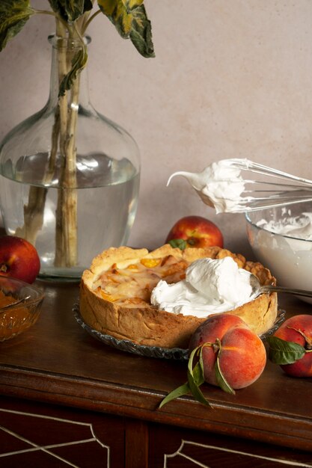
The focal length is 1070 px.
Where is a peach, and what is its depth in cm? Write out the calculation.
Pixel: (230, 350)
Edge pixels: (204, 321), (256, 379)
Size in pixels = sqrt((256 - 204)**2 + (379 - 321)**2) = 78 px
Physical size ~ 7.5 cm
Distance = focal length * physical size / size in pixels = 1070 * 7.5 / 78 = 102.9 cm
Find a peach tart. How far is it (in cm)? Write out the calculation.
Pixel: (135, 288)
Edge pixels: (79, 293), (275, 297)
Size in pixels = sqrt((275 - 79)**2 + (297 - 293)**2) = 196 px
Physical size ~ 21.1 cm
Distance = focal length * physical size / size in pixels = 1070 * 21.1 / 196 = 115.2 cm
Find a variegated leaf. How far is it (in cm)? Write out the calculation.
Pixel: (142, 33)
Edge pixels: (138, 7), (146, 57)
Size in pixels = sqrt((146 - 138)**2 + (57 - 7)**2) = 51 px
Physical size ~ 5.9 cm
Distance = focal length * physical size / size in pixels = 1070 * 5.9 / 51 = 123.8 cm
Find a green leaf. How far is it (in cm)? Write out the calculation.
Pixel: (197, 376)
Edge pixels: (194, 348), (200, 402)
Size in pixels = sqrt((200 - 194)**2 + (402 - 348)**2) = 54 px
Physical size ~ 5.2 cm
Distance = focal length * physical size / size in pixels = 1070 * 5.2 / 54 = 103.0 cm
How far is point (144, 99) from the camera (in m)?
1.430
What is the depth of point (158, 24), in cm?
139.0
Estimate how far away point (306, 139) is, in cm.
138.1
